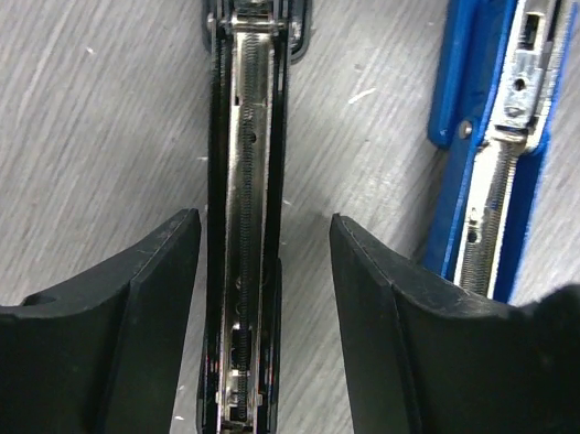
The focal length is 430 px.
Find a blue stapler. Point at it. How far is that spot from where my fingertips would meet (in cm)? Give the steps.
Where the fingertips would meet: at (262, 220), depth ≈ 14.9 cm
Blue stapler: at (513, 9), depth ≈ 12.6 cm
Forward = object depth - fingertip depth = 12.6 - 14.9 = -2.3 cm
Right of the fingertips ≈ 7.4 cm
Down from the fingertips ≈ -6.5 cm
Straight-line distance = √(forward² + right² + down²) = √((-2.3)² + 7.4² + (-6.5)²) = 10.1 cm
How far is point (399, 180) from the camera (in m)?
0.159
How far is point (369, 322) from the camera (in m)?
0.091
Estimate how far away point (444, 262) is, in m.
0.139
